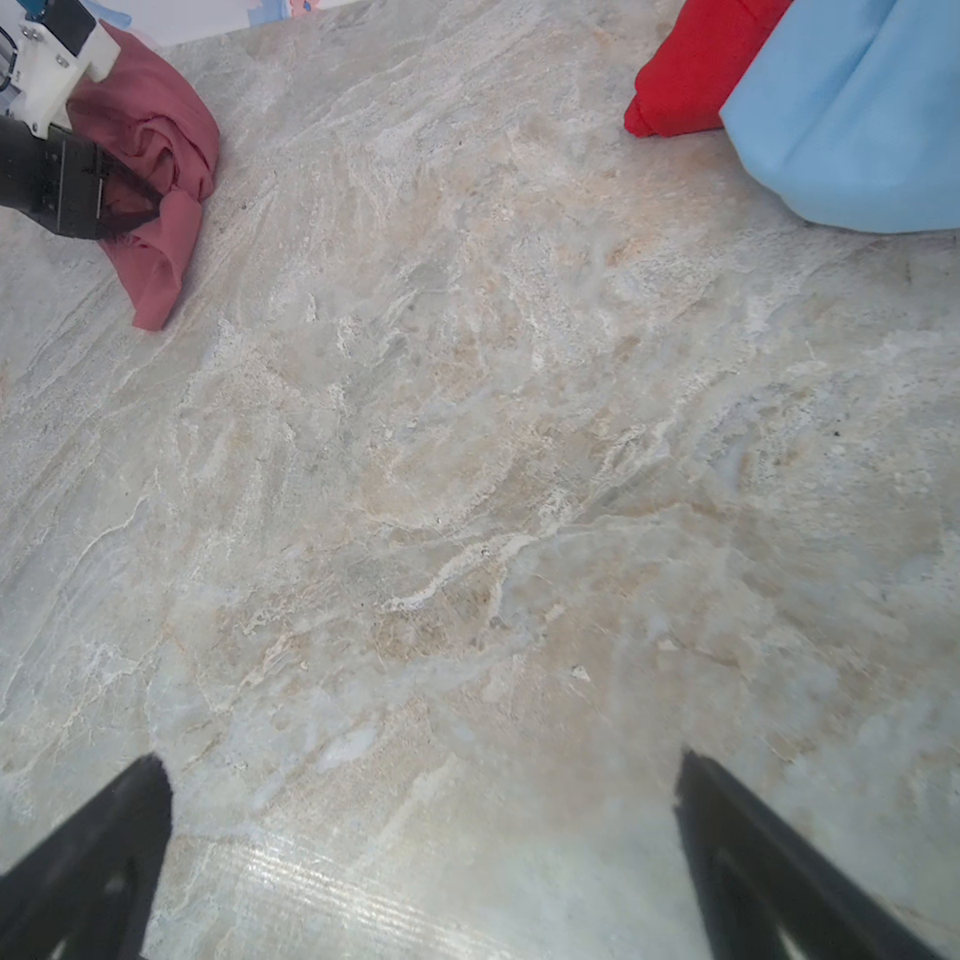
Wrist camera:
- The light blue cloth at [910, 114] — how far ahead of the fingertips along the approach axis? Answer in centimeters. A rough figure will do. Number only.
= 22
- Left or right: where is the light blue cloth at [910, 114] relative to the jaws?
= right
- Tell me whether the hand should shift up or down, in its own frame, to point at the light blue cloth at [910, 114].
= up
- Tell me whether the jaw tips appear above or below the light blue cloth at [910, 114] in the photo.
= below
